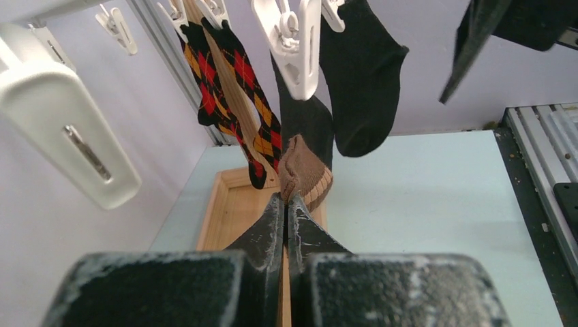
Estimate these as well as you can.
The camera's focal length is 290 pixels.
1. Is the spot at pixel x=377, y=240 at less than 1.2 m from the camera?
Yes.
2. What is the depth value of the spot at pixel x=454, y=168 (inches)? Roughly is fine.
Somewhere near 22 in.
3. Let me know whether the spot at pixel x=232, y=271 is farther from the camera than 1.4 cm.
Yes.
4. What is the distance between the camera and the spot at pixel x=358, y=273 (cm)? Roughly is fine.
Somewhere near 3 cm.
